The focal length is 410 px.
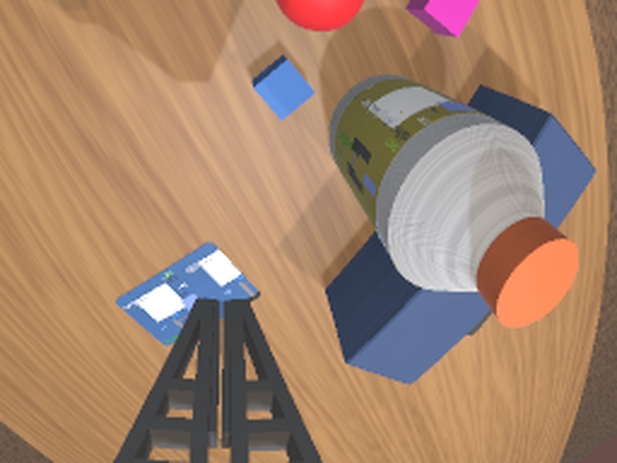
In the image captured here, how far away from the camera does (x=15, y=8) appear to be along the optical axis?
0.150 metres

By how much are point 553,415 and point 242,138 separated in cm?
57.4

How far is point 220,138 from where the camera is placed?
0.209 m

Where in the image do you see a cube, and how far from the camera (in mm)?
[283, 88], 181 mm

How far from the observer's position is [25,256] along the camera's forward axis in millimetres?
228

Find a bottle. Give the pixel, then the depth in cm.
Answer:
[451,196], 12.0 cm

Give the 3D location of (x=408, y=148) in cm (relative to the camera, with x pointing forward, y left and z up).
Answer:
(13.5, -3.5, 2.7)

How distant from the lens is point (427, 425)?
1.316ft

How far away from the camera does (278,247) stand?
25.0 cm

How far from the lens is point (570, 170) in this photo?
7.05 inches

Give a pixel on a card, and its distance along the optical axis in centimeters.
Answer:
[179,288], 25.5 centimeters

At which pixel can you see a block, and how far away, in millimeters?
[432,321], 211 millimeters

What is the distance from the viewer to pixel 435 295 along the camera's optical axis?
20.0cm

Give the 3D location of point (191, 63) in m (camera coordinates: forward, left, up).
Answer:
(0.186, 0.058, 0.084)

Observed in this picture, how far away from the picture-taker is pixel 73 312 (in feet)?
0.842
